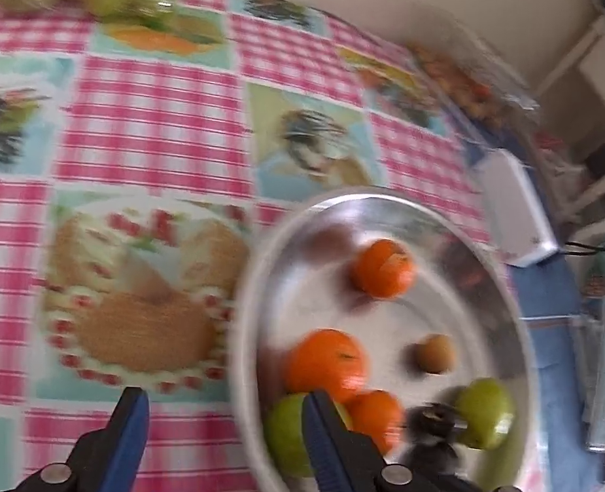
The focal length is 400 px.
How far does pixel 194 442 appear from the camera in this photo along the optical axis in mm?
168

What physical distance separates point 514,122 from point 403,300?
0.522 metres

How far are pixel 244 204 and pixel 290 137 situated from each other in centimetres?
8.1

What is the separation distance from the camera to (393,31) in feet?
1.645

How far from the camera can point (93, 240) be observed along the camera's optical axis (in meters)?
0.192

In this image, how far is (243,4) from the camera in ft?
1.274

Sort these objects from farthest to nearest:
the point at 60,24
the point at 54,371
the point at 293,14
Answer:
the point at 293,14, the point at 60,24, the point at 54,371

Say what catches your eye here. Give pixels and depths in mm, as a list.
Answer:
- plate (384, 217): 269 mm
- green fruit (286, 432): 150 mm

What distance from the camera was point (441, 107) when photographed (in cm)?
45.9

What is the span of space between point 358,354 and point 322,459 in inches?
4.13

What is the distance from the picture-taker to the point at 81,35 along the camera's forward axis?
26.0cm

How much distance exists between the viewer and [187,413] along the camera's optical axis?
0.173 metres

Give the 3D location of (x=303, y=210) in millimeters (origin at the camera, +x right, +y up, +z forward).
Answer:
(1, 19, 222)

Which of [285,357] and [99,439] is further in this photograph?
[285,357]

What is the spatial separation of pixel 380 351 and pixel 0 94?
310mm

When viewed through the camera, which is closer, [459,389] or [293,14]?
[459,389]

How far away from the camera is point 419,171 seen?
360 mm

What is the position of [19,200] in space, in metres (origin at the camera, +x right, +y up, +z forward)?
(-0.153, 0.029, 0.180)
